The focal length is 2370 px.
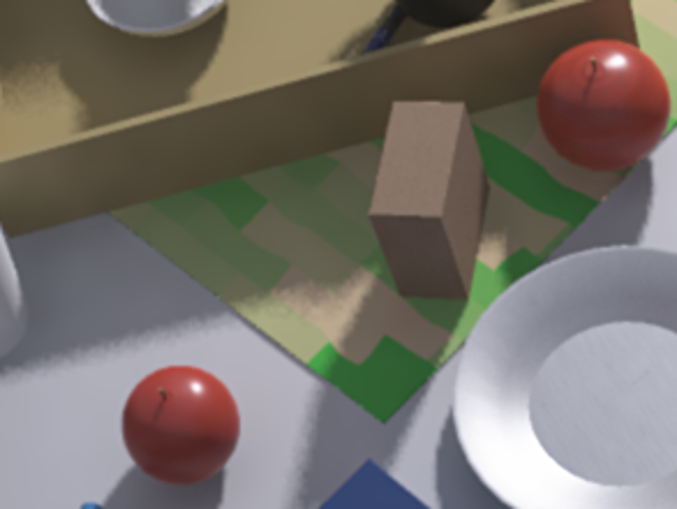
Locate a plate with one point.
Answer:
(622, 392)

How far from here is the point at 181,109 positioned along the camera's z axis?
1.39 meters

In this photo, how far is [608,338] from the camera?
1.33 meters

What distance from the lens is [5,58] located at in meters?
1.54

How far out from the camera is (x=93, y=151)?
4.626ft

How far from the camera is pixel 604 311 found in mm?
1340
